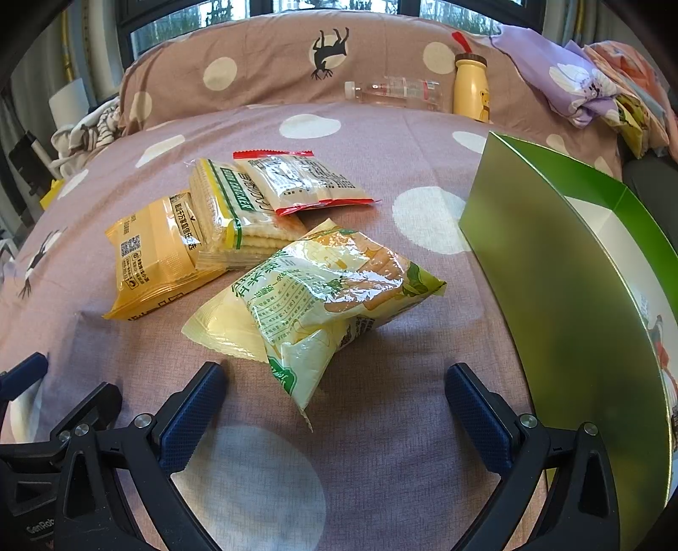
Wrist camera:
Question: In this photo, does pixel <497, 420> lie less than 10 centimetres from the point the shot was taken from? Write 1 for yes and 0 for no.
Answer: 1

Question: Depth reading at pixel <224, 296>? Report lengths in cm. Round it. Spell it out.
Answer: Eleven centimetres

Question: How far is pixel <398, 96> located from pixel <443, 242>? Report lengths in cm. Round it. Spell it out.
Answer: Thirty-four centimetres

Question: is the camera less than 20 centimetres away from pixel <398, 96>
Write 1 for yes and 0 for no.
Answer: 0

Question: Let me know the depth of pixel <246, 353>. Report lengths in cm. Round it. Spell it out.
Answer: Ten centimetres

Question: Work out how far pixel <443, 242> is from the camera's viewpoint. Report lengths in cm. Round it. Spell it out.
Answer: Fifteen centimetres

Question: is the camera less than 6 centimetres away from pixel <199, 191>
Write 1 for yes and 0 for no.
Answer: 0

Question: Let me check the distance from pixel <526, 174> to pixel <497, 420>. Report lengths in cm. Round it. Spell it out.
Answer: Ten centimetres

